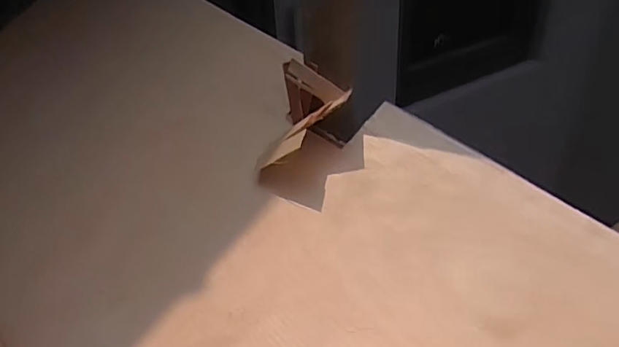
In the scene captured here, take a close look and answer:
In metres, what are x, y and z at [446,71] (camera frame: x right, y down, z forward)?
(0.455, -0.338, 1.766)

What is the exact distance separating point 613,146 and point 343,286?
1705 mm

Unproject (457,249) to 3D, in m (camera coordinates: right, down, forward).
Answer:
(0.129, 0.066, 0.463)

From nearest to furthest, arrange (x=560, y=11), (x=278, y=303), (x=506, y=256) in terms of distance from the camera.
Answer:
(x=506, y=256)
(x=278, y=303)
(x=560, y=11)

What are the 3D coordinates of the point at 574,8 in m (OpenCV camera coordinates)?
(0.862, -0.537, 1.727)

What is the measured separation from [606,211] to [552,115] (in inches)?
15.48

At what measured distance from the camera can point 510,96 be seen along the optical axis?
187.9 centimetres

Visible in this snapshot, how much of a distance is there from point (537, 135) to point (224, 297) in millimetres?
1669

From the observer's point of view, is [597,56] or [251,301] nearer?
[251,301]

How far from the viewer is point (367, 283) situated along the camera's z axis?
0.480m

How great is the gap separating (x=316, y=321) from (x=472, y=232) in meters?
0.159

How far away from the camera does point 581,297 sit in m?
0.410

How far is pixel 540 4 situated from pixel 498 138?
1.541 ft

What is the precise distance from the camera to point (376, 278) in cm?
47.9

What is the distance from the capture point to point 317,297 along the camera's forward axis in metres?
0.489

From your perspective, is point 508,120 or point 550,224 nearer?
point 550,224

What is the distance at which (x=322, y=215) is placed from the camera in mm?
529

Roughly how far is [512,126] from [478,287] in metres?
1.608

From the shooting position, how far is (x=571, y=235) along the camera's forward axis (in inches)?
17.19

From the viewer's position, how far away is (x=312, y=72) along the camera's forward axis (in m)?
0.543

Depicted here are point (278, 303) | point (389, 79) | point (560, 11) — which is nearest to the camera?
point (278, 303)

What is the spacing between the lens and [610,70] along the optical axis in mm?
1766

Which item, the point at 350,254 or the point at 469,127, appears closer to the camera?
the point at 350,254
